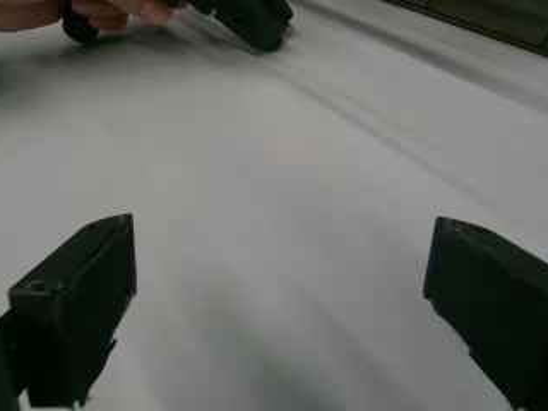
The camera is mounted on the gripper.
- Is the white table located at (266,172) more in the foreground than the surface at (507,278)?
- No.
